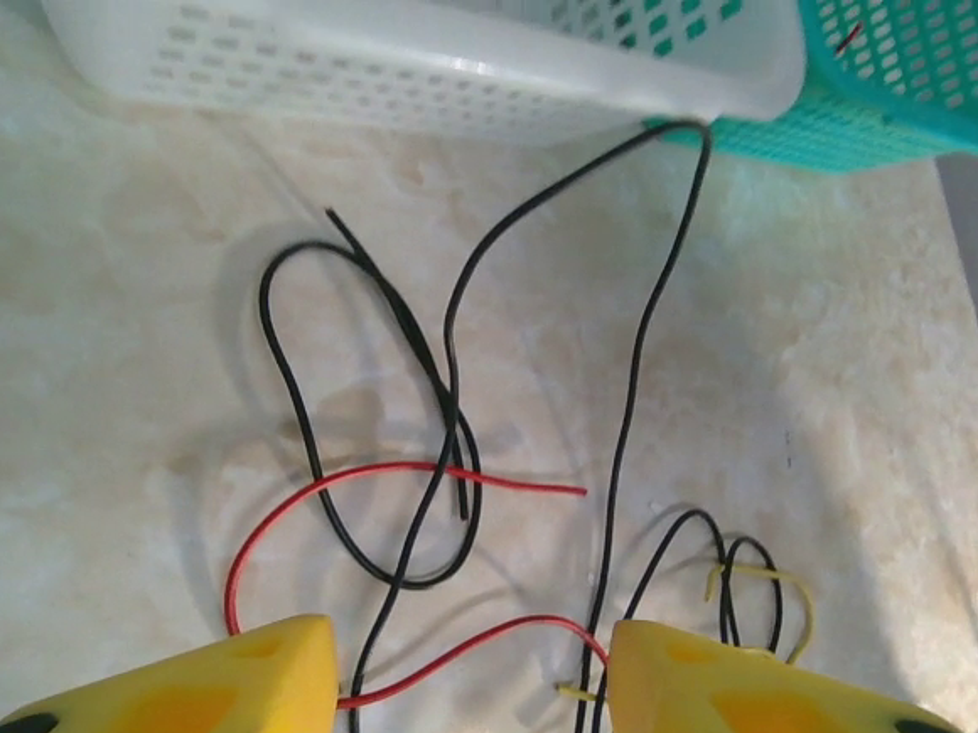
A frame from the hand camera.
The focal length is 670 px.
Gripper-frame vertical error to the white basket at (521, 71)? Give it in inches. Just the number. Positive means down.
-3.0
how far do I still have to push forward to be even with the white basket at (521, 71)
Give it in inches. Just the number.
4.4
What side-to-side motion aligns the claw with the white basket at (521, 71)? Give it in inches. Just the number. Count right as positive.
+0.5
